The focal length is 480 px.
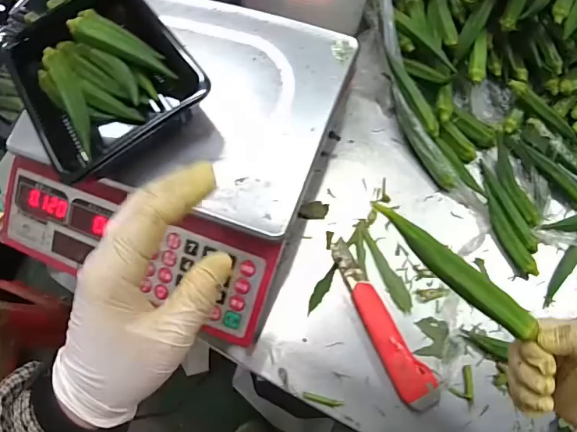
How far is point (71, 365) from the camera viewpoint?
0.214 meters

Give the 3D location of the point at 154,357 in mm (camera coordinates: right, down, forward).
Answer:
(-65, 66, 216)

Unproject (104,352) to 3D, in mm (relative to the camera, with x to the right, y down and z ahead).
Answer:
(-88, 63, 208)

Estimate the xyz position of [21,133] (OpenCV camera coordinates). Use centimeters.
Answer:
(-26.1, -8.5, 41.2)

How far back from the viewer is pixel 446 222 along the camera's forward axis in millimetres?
492

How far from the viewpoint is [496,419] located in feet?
1.401

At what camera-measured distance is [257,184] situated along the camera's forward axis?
396mm

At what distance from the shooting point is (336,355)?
450 mm

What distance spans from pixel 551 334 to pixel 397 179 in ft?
0.885

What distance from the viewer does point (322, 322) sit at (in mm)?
459

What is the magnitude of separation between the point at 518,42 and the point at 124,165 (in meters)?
0.449

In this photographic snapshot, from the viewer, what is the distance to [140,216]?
0.748 ft

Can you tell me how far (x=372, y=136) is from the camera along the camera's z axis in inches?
20.87

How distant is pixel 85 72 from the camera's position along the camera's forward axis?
1.355 ft
